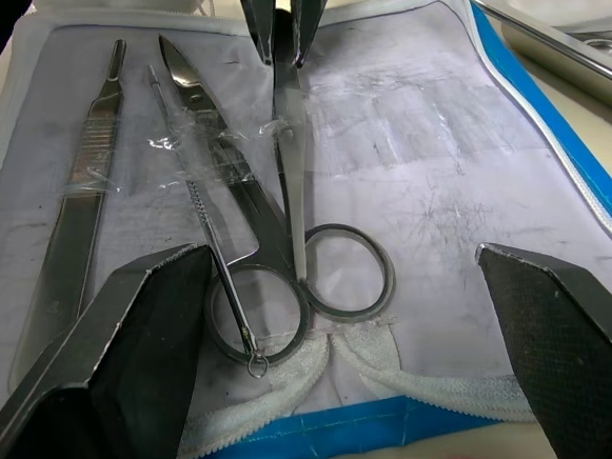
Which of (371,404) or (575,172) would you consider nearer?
(371,404)

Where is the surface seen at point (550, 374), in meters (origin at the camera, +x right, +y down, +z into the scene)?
(0.042, 0.025, 0.071)

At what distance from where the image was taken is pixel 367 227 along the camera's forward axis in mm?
109

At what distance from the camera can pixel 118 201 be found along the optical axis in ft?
0.356

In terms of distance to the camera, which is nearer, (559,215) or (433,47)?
(559,215)

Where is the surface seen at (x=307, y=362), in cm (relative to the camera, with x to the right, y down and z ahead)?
(0.0, 2.8, 8.7)

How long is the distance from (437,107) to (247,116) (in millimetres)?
62

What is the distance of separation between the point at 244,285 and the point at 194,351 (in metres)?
0.020

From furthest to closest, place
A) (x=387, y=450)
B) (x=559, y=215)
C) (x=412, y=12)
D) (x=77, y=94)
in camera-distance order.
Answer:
(x=412, y=12)
(x=77, y=94)
(x=559, y=215)
(x=387, y=450)

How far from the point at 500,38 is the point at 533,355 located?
0.478 ft

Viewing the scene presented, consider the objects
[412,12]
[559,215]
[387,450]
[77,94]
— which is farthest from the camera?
[412,12]

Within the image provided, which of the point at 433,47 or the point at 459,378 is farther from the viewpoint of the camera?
the point at 433,47

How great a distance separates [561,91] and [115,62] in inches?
6.40

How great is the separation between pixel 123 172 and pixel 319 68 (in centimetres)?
7.7

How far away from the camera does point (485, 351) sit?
0.291 feet

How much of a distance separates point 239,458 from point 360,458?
0.023 metres

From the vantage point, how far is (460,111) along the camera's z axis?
0.134m

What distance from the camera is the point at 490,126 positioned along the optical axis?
5.08 inches

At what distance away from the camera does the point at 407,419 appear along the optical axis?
8.1 centimetres

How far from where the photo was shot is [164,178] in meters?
0.114

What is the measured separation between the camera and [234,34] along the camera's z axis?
0.521 feet

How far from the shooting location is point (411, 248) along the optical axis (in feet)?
0.345

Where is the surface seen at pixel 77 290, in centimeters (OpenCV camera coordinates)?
(-5.2, 1.4, 9.2)
